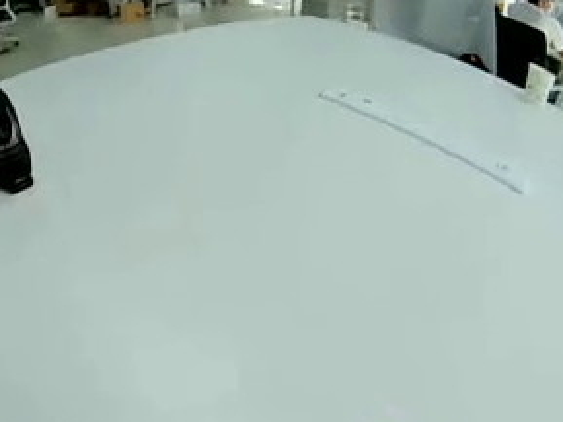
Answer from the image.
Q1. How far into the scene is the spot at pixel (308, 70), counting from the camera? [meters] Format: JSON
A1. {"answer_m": 0.581}

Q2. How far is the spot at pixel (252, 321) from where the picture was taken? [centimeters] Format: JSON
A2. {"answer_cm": 23.2}

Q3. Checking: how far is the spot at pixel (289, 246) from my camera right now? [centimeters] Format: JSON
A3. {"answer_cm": 28.5}

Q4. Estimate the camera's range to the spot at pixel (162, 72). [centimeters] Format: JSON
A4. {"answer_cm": 53.7}

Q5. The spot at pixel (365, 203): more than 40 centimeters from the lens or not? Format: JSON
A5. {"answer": false}

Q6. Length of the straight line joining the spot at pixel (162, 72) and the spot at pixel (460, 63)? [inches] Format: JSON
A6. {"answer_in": 23.8}

